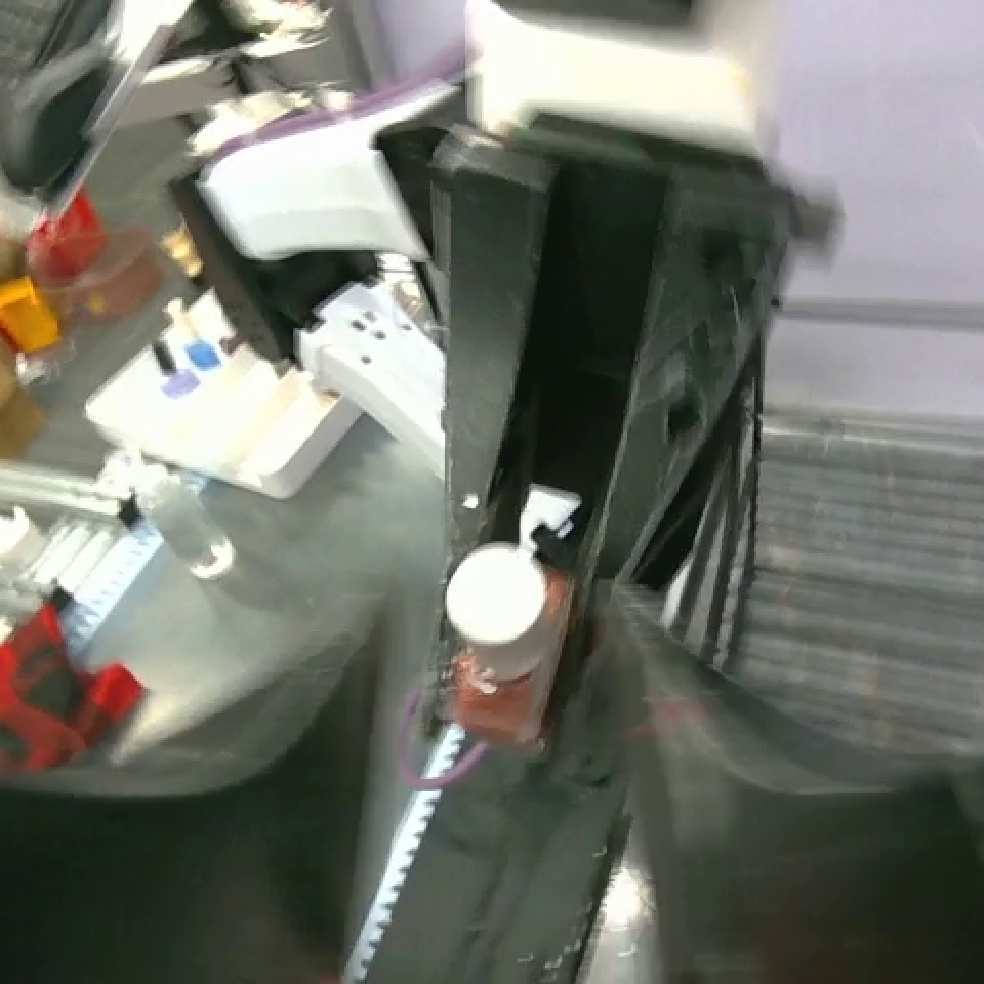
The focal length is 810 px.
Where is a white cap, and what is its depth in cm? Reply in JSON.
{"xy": [497, 595], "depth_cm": 13.3}
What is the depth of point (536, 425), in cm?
20.2
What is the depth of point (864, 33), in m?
0.51
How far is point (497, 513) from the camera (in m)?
0.18
